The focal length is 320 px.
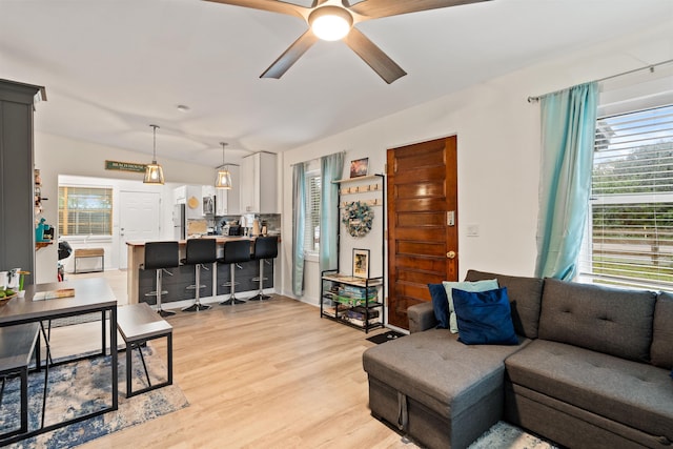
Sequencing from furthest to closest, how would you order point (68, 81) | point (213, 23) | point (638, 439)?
1. point (68, 81)
2. point (213, 23)
3. point (638, 439)

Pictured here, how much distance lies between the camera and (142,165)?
6.27m

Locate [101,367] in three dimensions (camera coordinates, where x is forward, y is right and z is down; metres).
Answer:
(2.87, -2.09, 1.27)

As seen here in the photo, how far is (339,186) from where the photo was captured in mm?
4578

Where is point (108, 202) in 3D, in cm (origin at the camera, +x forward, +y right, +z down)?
(853, -602, -58)

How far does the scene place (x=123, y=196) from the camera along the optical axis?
862 cm

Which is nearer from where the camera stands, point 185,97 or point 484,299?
point 484,299

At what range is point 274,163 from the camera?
19.4ft

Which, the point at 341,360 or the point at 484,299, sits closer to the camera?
the point at 484,299

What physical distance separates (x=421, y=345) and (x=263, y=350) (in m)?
1.74

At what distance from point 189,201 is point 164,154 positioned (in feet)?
5.12

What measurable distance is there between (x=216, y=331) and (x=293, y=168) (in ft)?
9.25

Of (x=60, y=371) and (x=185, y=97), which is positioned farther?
(x=185, y=97)

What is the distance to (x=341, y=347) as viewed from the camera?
337cm

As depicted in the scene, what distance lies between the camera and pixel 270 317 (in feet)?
14.6

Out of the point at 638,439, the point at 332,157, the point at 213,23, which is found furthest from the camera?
the point at 332,157

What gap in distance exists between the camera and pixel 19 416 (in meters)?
2.15

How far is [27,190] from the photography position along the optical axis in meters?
2.85

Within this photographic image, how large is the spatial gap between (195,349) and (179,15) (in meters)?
2.94

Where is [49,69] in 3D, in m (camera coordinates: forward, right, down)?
(3.12, -2.78, -1.50)

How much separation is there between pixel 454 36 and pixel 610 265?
2.05 meters

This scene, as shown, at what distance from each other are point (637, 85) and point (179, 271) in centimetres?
547

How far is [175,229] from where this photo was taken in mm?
8250
